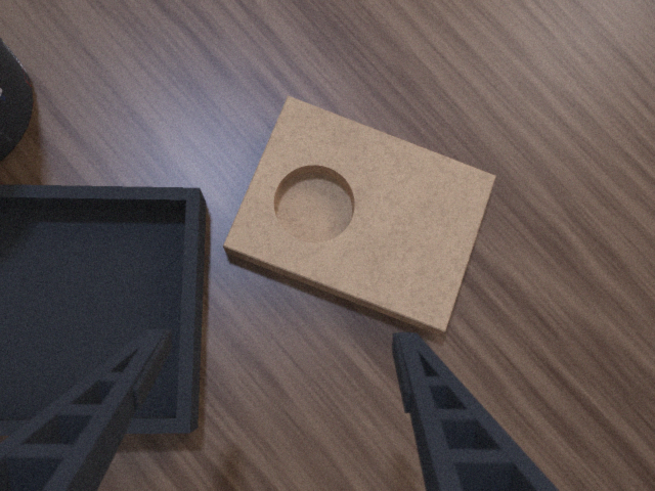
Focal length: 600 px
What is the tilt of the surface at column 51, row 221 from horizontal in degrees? ~0°
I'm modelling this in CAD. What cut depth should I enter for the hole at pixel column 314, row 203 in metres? ~0.009 m
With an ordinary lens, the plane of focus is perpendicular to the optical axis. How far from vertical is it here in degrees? ~77°
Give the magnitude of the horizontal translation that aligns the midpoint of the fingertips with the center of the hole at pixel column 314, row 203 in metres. ~0.060 m
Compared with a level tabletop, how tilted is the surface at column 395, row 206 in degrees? ~0°
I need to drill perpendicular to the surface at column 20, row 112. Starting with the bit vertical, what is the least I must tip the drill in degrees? ~90°
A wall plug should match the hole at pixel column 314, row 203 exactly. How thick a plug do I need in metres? ~0.032 m
